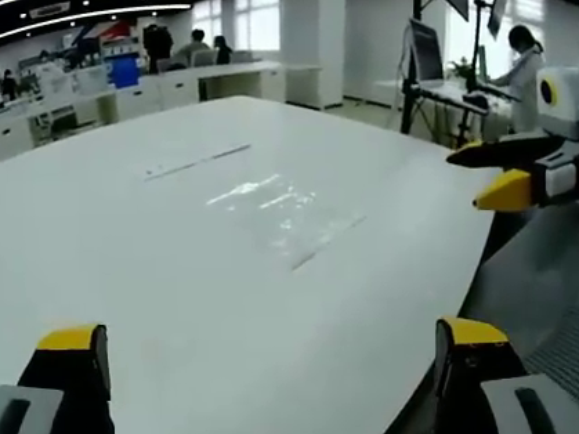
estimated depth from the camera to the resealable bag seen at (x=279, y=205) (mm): 489
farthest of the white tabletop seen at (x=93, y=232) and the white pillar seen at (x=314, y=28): white pillar
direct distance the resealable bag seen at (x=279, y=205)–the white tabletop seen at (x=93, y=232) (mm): 314
